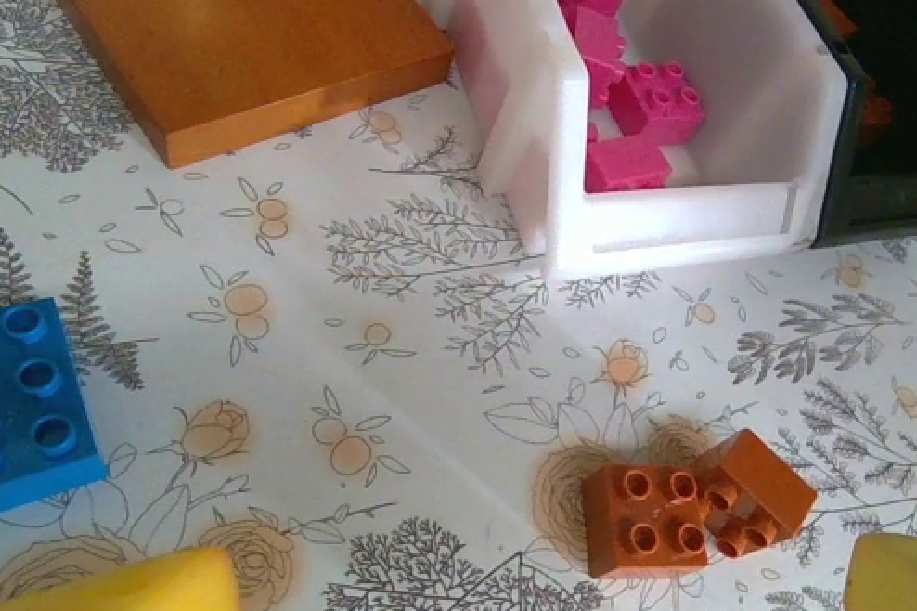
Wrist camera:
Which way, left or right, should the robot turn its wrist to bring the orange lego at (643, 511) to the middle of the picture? Right.
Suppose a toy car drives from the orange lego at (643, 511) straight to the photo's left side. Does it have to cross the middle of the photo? Yes.
